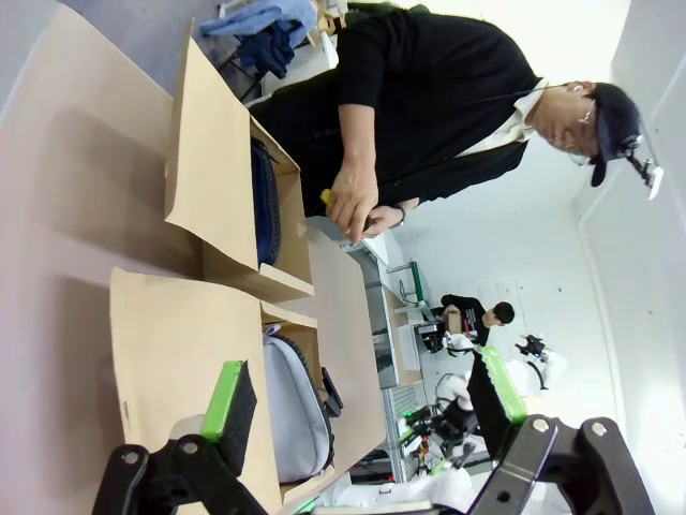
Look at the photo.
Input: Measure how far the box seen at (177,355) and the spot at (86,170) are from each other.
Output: It's about 20.8 centimeters.
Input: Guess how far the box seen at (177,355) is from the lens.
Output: It's 30.3 centimeters away.
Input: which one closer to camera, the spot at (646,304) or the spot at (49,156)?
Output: The spot at (49,156) is in front.
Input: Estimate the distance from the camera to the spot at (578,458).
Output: Approximately 8.2 centimeters.
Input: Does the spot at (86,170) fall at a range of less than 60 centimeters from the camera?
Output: Yes.
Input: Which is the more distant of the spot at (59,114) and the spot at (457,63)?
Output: The spot at (457,63) is the more distant one.
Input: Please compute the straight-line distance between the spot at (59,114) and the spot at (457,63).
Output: Estimated: 64.4 centimeters.
